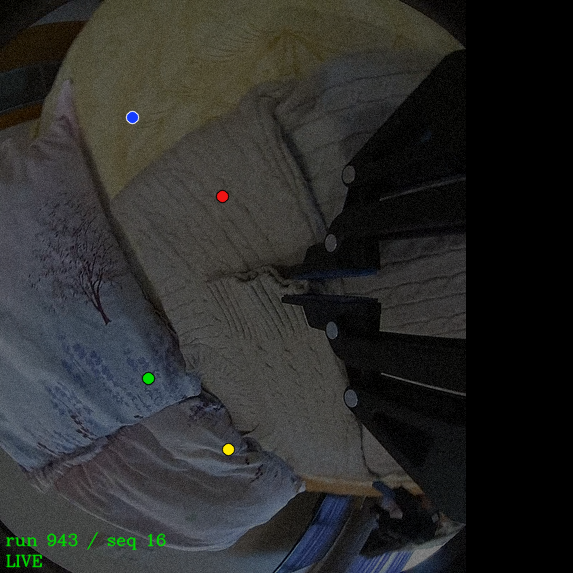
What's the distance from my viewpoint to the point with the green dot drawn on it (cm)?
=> Approximately 21.6 cm.
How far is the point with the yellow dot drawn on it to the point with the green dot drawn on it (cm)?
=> Roughly 19.0 cm in a straight line.
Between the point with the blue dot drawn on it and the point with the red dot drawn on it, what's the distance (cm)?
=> Approximately 12.1 cm.
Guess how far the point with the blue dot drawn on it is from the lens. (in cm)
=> 12.8 cm.
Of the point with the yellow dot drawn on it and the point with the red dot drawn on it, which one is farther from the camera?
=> The point with the yellow dot drawn on it is further.
